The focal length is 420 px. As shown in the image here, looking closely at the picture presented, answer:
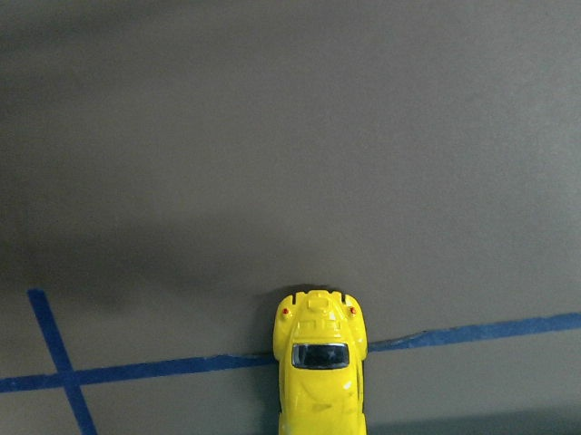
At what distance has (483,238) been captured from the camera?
0.206 m

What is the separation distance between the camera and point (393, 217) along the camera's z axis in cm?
20.6

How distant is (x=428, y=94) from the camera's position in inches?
7.46

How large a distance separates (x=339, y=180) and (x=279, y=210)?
0.109 ft

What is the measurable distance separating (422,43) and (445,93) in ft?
0.080

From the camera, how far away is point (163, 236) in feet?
0.704

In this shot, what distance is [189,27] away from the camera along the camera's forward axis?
0.187m

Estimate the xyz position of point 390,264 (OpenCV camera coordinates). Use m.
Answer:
(0.050, 0.024, 0.212)

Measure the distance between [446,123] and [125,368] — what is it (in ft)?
0.702

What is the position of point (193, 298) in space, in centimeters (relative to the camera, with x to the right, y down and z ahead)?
(-5.2, 4.4, 22.3)

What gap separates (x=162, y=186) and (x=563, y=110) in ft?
0.623

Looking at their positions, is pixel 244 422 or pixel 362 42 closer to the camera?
pixel 362 42

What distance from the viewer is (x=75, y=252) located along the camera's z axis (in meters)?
0.219

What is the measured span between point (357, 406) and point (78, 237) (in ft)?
0.529

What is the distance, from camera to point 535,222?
203 mm

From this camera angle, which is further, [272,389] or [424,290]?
[272,389]

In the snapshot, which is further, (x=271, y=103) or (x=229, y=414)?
(x=229, y=414)

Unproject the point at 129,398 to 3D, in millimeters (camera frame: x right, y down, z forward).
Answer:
(-94, 106, 244)

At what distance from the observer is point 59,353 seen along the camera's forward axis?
23.7 cm

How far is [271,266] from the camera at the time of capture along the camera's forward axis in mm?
216

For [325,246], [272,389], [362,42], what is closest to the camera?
[362,42]

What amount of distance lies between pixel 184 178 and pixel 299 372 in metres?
0.106

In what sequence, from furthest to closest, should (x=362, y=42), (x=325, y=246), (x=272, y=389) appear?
(x=272, y=389) → (x=325, y=246) → (x=362, y=42)
